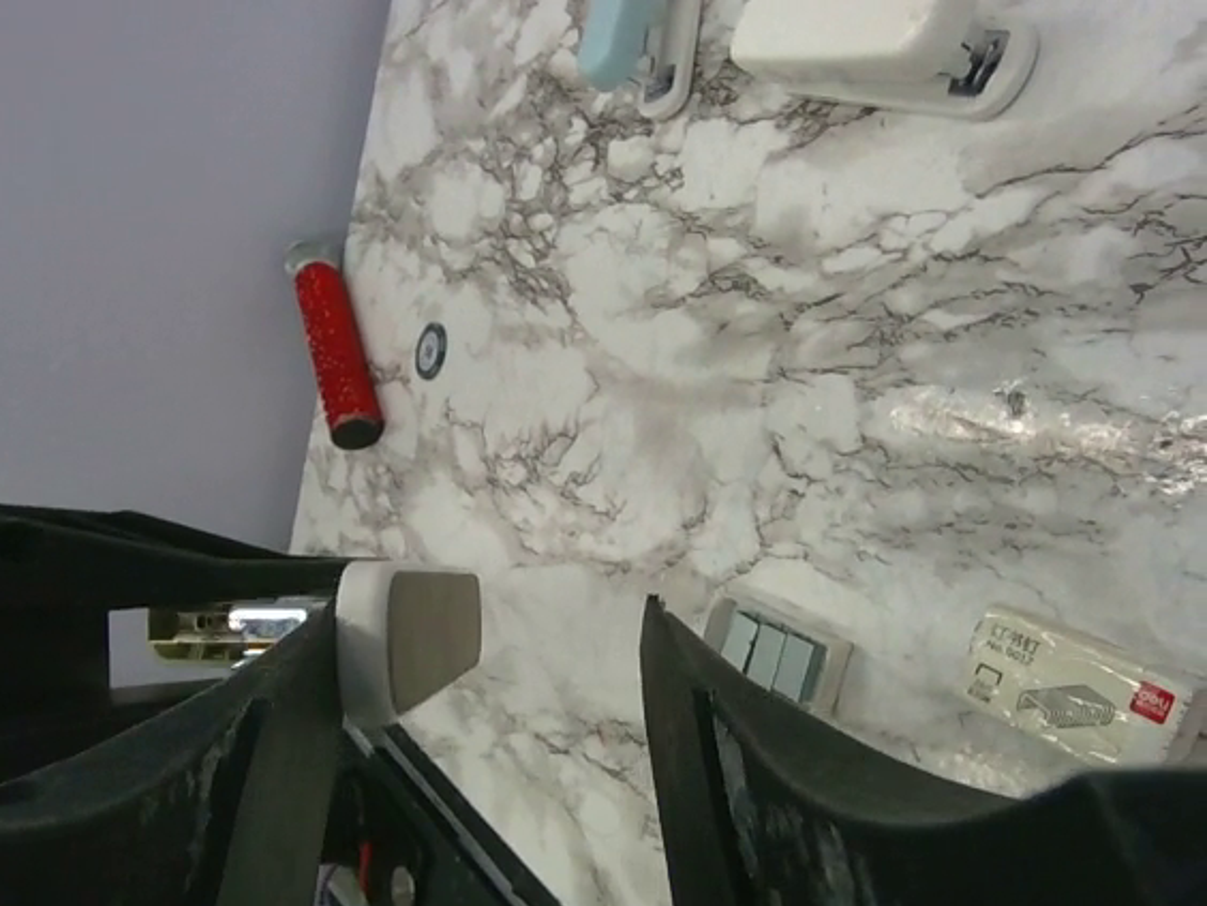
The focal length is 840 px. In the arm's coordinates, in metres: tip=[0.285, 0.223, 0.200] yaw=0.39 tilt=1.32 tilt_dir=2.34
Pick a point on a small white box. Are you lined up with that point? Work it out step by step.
Small white box: at (1043, 675)
Going straight down, the gripper lands at: (983, 663)
Gap right in the image ~ 0.016 m
Gap up in the image ~ -0.004 m
Image right, in the arm's axes = (cos(yaw), sin(yaw)) = (cos(0.39), sin(0.39)) = (0.925, 0.380)
Image up, in the arm's axes = (-sin(yaw), cos(yaw)) = (-0.380, 0.925)
Move = gap right * image right + gap up * image up = 0.016 * (0.925, 0.380) + (-0.004) * (-0.380, 0.925) = (0.016, 0.002) m
New position = tip + move = (0.285, 0.223) + (0.016, 0.002) = (0.301, 0.225) m
Distance to move = sqrt(0.016**2 + 0.002**2) = 0.016 m
Lined up (within 0.02 m)? 0.016 < 0.02, so yes
